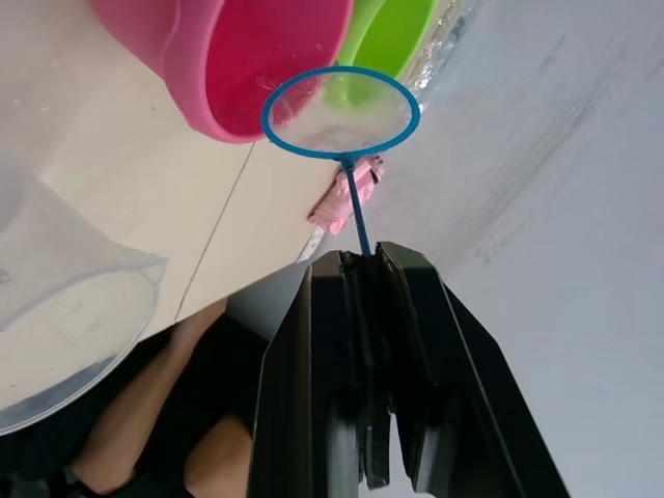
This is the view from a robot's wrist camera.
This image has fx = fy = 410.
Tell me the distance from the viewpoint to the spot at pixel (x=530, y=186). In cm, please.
71.3 cm

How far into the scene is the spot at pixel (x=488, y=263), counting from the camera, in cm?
76.7 cm

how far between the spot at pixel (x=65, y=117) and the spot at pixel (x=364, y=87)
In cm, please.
16.4 cm

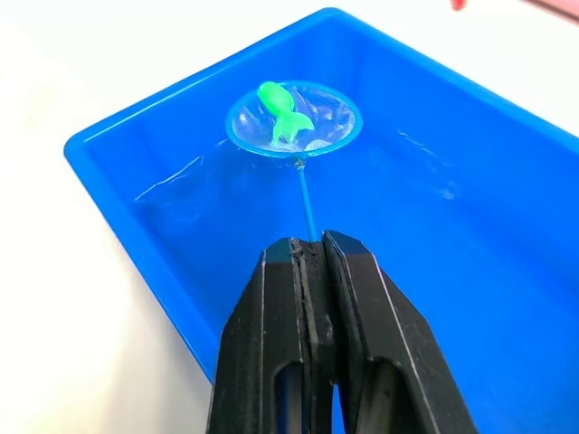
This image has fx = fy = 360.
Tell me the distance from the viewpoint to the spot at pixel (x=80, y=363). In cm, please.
19.7 cm

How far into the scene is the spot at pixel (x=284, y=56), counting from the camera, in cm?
22.2 cm

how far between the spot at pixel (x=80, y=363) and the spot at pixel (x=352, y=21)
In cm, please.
25.8 cm

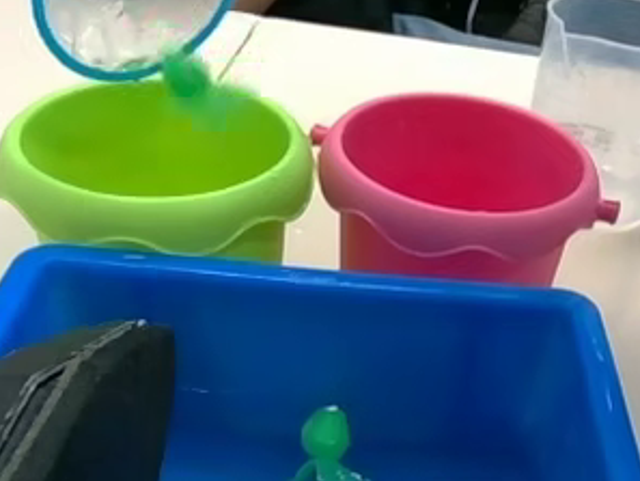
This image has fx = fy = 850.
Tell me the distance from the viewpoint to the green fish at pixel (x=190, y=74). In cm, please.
34.3 cm

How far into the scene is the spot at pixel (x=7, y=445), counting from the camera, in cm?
6.6 cm

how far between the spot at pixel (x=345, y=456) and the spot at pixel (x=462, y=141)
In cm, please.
15.2 cm

